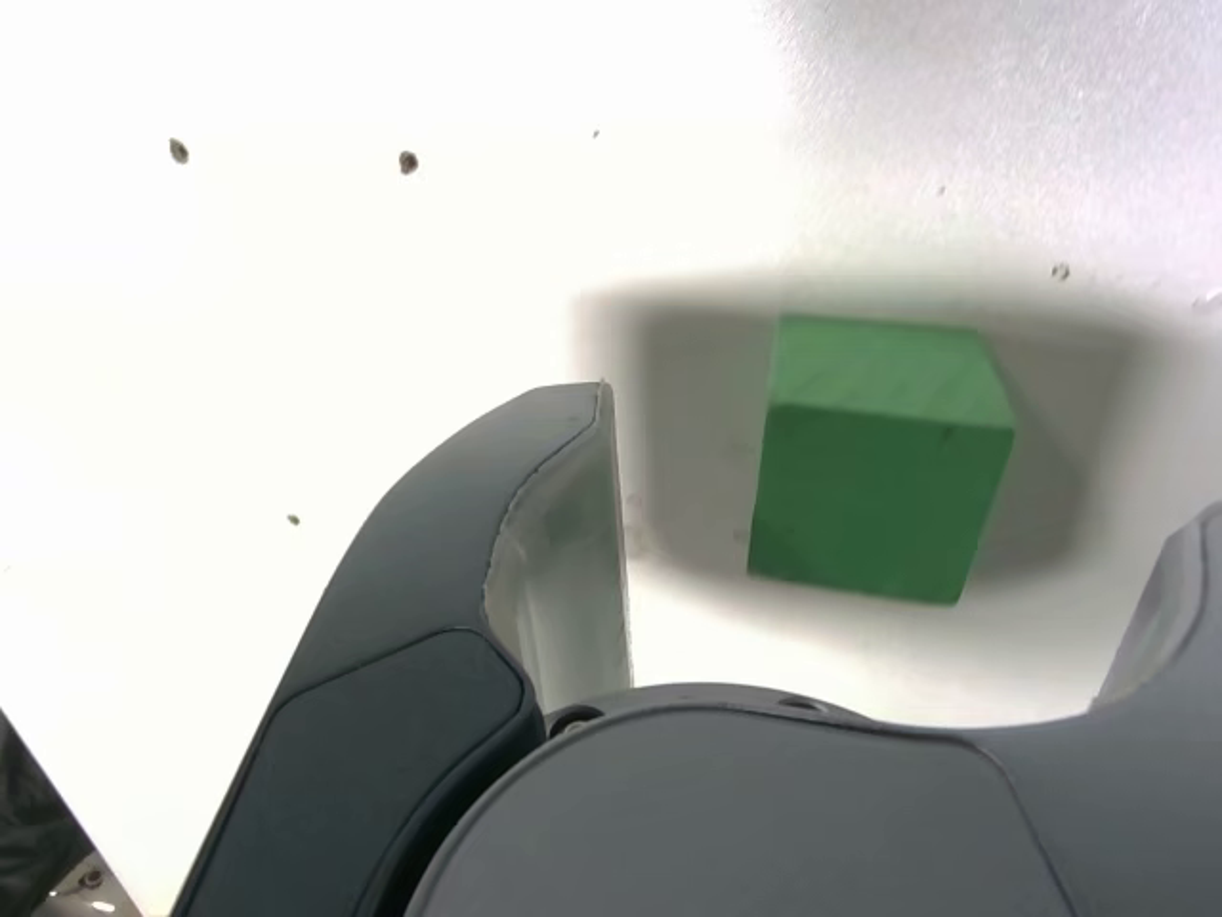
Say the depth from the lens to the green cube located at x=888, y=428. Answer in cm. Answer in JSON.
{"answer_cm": 12.3}

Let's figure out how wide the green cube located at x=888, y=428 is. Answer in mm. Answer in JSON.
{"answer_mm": 39}

